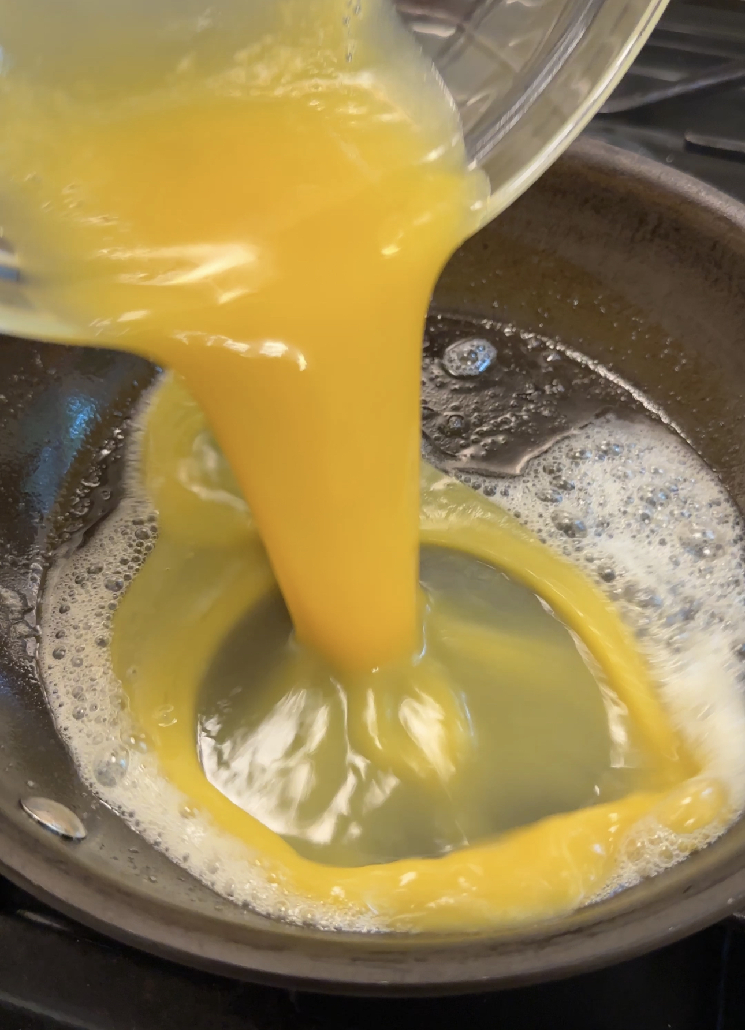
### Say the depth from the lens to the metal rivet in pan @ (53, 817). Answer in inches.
around 11.0 inches

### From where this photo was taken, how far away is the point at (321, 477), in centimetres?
around 29.3 centimetres

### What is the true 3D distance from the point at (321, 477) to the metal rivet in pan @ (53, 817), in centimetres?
around 8.9 centimetres

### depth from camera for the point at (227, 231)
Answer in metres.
around 0.263 metres

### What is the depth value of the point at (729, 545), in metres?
around 0.358 metres

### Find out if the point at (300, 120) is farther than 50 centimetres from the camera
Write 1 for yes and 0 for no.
0

